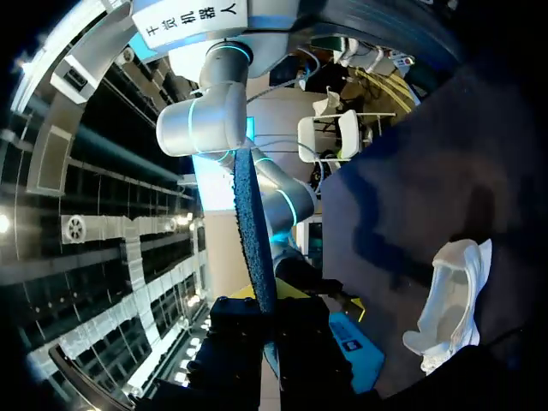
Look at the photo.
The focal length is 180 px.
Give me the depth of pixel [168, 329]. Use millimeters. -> about 4425 millimeters
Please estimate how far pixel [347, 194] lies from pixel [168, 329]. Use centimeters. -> about 678.6 centimeters
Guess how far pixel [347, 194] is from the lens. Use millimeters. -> about 689 millimeters
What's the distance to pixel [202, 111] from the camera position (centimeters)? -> about 27.5 centimeters
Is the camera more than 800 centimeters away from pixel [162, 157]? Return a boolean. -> false
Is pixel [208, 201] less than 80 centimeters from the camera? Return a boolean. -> false
